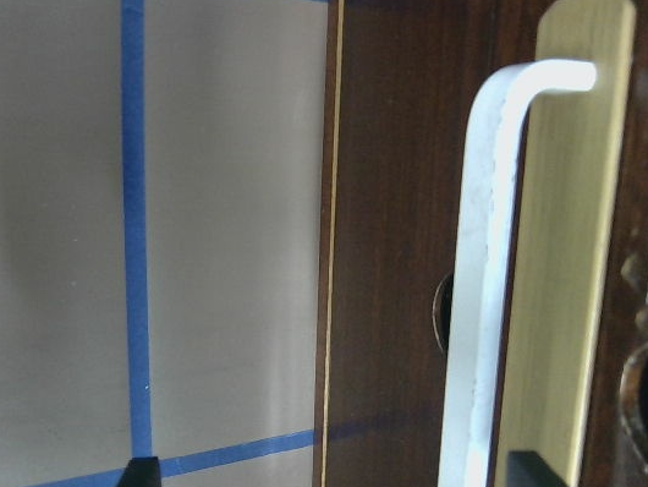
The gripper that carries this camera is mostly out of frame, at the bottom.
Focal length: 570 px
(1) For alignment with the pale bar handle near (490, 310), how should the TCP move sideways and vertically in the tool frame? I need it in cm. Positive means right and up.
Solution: 4.2, 4.6
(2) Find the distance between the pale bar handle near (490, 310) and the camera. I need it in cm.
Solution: 15.0
